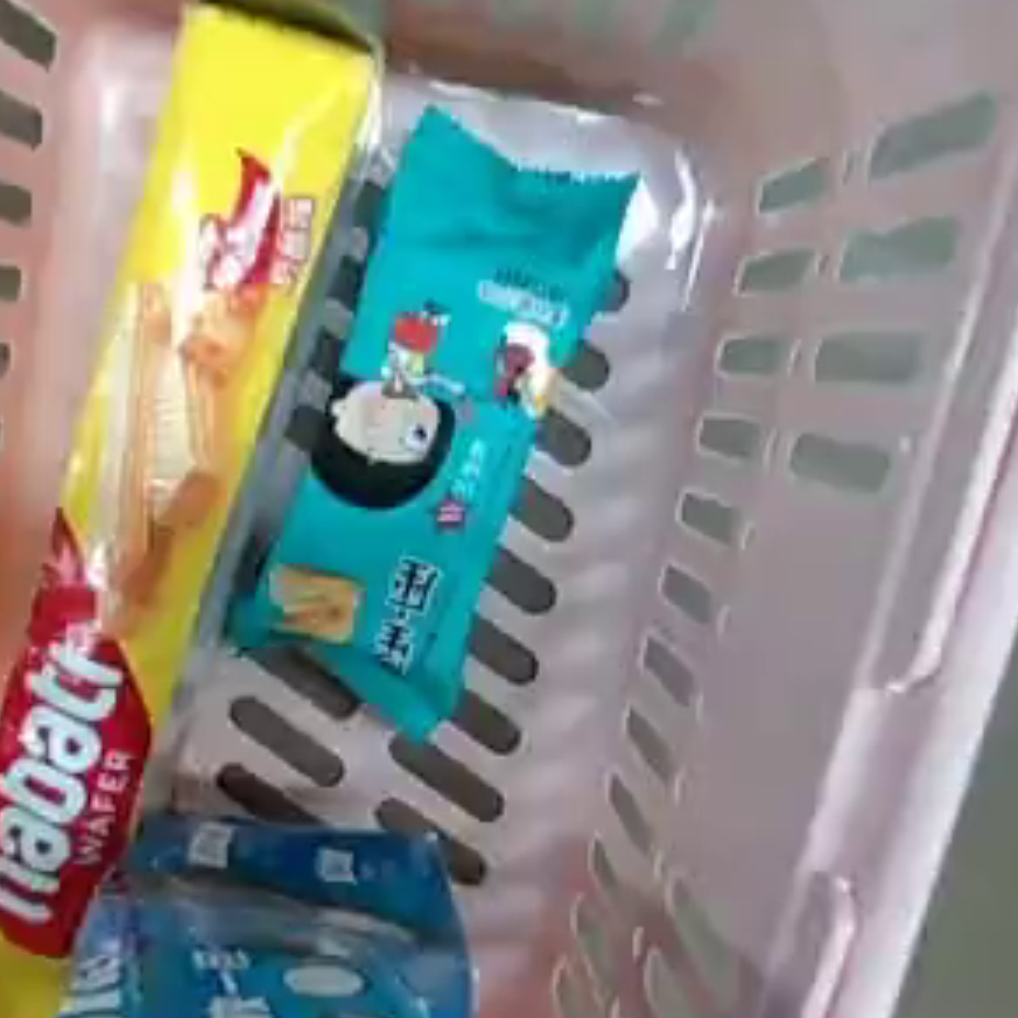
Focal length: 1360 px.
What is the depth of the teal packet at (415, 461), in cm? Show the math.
Real span ≈ 11.6 cm
Opposite edges: (338, 676), (520, 169)
Apparent span = √((520 − 338)² + (676 − 169)²) = 539 px
Distance = focal length × real span ÷ apparent span = 1360 × 11.6 ÷ 539 = 29.3 cm
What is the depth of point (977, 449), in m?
0.173
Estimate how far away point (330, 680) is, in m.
0.339
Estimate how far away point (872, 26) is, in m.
0.215
